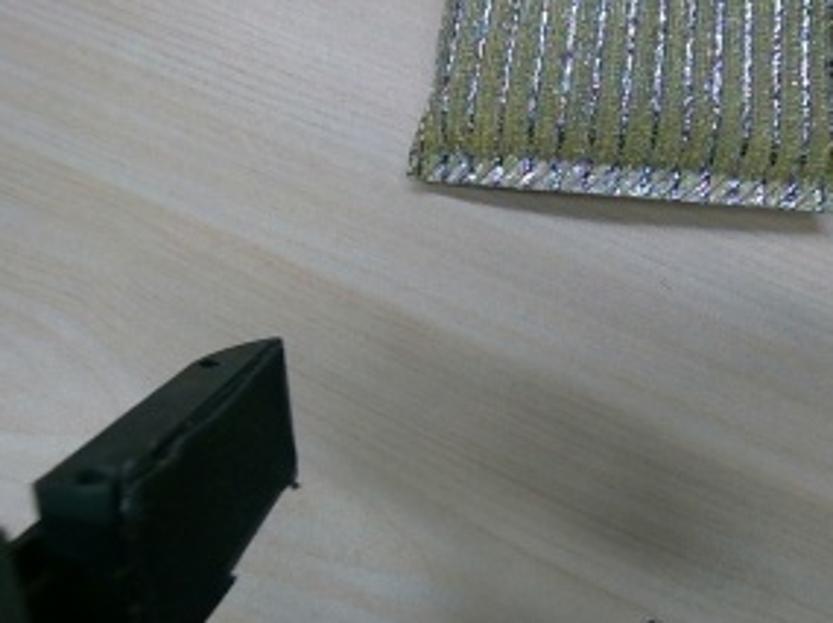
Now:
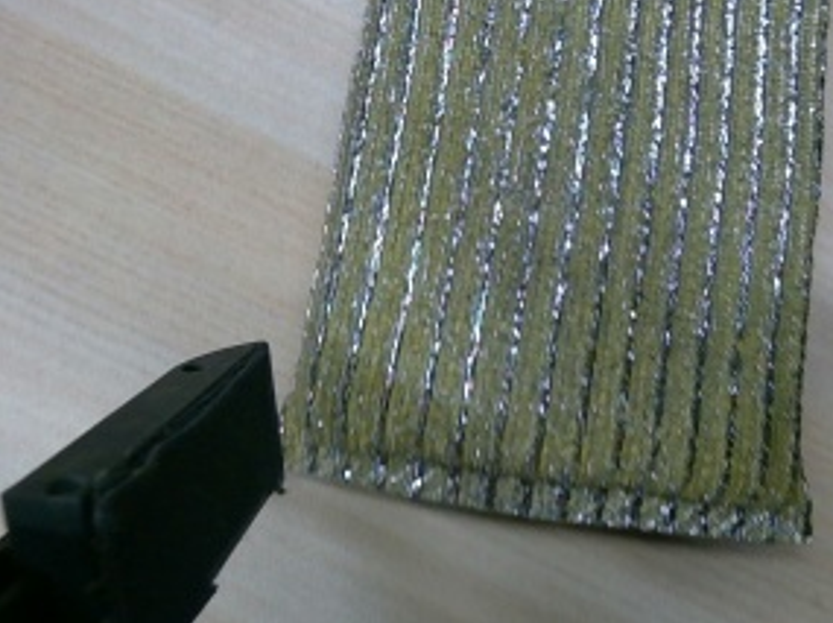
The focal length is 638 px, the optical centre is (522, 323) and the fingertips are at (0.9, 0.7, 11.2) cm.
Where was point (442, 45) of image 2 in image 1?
out of view
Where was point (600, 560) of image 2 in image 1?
[680, 248]
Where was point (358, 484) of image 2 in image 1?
[479, 184]
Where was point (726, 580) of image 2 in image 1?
[787, 261]
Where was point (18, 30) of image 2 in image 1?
out of view
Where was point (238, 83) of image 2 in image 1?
out of view
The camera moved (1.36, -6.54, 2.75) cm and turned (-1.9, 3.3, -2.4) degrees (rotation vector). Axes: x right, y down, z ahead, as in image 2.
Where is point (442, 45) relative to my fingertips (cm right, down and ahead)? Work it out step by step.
In image 1: out of view, so can't triangulate
Estimated depth: about 12.9 cm
Right of the camera = (x - centre x) * depth / focal length = (442 - 522) * 12.9 / 638 = -1.6 cm
Down from the camera = (y - centre y) * depth / focal length = (45 - 323) * 12.9 / 638 = -5.6 cm
From the fingertips = (right, down, depth) - fingertips = (-1.6, -5.6, 12.9) - (0.9, 0.7, 11.2) = (-2.5, -6.3, 1.7) cm
If I closed now, would that point be between the fingertips? no
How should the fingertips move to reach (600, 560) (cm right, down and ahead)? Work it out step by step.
In image 1: (680, 248)
Lens distortion: small
With the camera's turn undone = (680, 248) rotated by (1.9, -3.3, 2.4) degrees = (645, 233)
Disparity in y = 233 - 560 = -327 px
Pixels from centre = 233 - 323 = -90 px
Depth = (focal length * move down - pixels from centre * move ahead) / disparity = (638 * (-6.54) - (-90) * 2.75) / (-327) = (-4172.52 - (-247.5)) / (-327) = -3925.02 / (-327) = 12.0 cm
Right of the camera = (x - centre x) * depth / focal length = (600 - 522) * 12.0 / 638 = 1.5 cm
Down from the camera = (y - centre y) * depth / focal length = (560 - 323) * 12.0 / 638 = 4.5 cm
From the fingertips = (right, down, depth) - fingertips = (1.5, 4.5, 12.0) - (0.9, 0.7, 11.2) = (0.6, 3.8, 0.8) cm
If I closed now, would that point be between the fingertips? no
